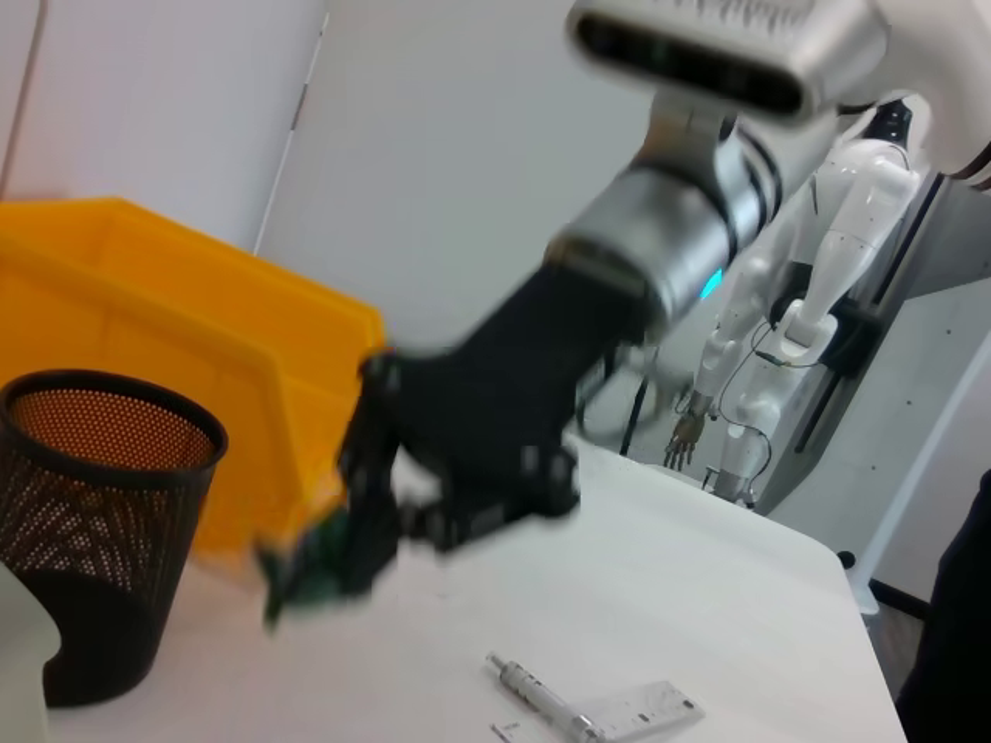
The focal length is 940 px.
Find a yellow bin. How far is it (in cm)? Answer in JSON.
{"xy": [188, 356], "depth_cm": 44.9}
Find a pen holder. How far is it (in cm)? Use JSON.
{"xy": [101, 528], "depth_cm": 33.5}
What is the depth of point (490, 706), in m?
0.45
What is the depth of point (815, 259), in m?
2.04
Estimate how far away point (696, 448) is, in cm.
257.7
